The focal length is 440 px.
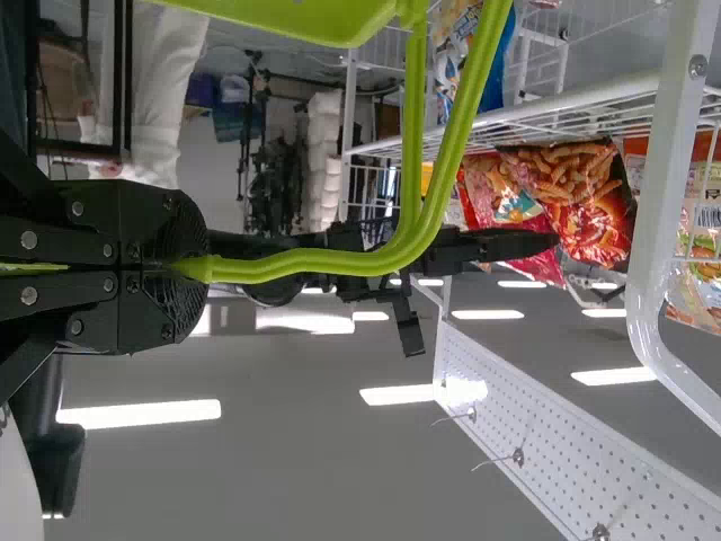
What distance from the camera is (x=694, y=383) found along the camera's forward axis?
27.1 centimetres

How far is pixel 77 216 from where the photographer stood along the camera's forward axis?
131mm

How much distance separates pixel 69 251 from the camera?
125mm

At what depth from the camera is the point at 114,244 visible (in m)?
0.14

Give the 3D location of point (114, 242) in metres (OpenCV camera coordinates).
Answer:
(-0.079, -0.008, 0.142)

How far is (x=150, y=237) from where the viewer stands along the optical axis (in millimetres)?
158

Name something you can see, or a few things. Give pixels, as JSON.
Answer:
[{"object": "basket handle", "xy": [327, 263]}]

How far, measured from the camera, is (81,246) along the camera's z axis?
129 millimetres

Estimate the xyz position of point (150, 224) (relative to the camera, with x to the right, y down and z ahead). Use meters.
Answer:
(-0.075, -0.015, 0.158)

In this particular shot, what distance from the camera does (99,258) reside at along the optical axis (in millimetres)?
137

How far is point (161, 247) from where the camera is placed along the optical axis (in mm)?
164
